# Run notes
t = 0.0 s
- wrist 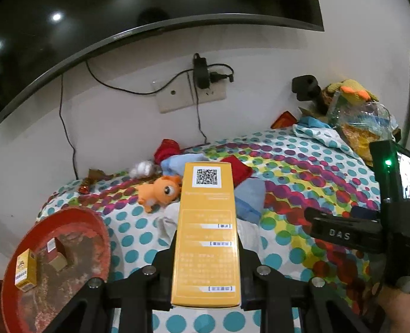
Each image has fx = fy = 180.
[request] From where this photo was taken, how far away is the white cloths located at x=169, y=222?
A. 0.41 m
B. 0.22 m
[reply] B.
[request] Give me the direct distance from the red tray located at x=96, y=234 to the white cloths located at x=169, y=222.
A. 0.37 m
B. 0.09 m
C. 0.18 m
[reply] C.
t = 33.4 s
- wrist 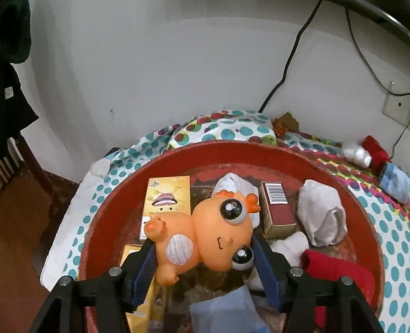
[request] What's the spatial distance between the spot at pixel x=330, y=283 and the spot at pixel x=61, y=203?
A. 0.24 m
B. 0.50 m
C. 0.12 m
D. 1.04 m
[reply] D.
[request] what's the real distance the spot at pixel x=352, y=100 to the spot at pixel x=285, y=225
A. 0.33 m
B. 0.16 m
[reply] A.
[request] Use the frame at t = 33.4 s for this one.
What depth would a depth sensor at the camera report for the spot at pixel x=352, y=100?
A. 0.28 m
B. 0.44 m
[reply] A.
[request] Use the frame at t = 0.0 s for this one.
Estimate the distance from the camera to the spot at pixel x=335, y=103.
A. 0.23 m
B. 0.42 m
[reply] B.
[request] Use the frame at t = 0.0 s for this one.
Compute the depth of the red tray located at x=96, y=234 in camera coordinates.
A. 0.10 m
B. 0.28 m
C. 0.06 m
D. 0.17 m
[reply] B.
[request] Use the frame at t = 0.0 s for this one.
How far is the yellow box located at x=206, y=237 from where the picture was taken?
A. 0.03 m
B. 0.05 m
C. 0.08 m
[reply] C.
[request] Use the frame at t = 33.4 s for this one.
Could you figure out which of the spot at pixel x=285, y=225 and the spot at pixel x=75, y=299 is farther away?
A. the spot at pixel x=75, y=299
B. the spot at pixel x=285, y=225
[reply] B.
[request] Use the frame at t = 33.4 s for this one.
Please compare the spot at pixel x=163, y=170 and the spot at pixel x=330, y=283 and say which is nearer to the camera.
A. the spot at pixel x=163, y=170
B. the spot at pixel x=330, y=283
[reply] B.
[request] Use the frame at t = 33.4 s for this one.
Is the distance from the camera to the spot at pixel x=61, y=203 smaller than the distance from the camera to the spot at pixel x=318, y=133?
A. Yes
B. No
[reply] B.
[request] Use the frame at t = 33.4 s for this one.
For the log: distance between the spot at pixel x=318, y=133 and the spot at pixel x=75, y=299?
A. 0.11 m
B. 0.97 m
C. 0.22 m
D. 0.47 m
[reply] D.
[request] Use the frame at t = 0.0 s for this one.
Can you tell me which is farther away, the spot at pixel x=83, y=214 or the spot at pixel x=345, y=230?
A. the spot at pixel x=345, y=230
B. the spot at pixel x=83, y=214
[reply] B.
